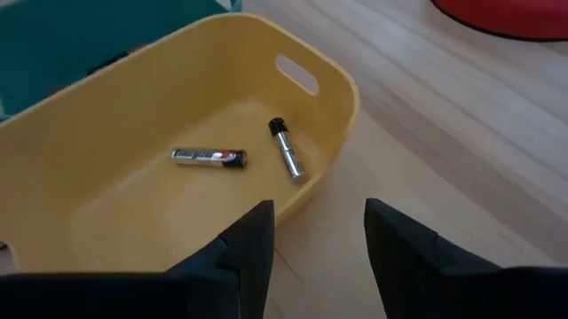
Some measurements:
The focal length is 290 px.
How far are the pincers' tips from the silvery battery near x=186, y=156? Close to 0.093 metres.
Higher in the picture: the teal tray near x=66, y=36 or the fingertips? The teal tray near x=66, y=36 is higher in the picture.
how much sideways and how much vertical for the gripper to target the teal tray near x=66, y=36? Move the gripper 0.165 metres to the left and 0.067 metres up.
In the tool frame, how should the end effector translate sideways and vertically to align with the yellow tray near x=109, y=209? Aligning the claw with the yellow tray near x=109, y=209 in the end effector's frame takes 0.109 metres to the left and 0.026 metres down.
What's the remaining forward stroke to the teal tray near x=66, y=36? About 0.121 metres, forward only.
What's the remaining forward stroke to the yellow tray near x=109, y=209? Roughly 0.044 metres.
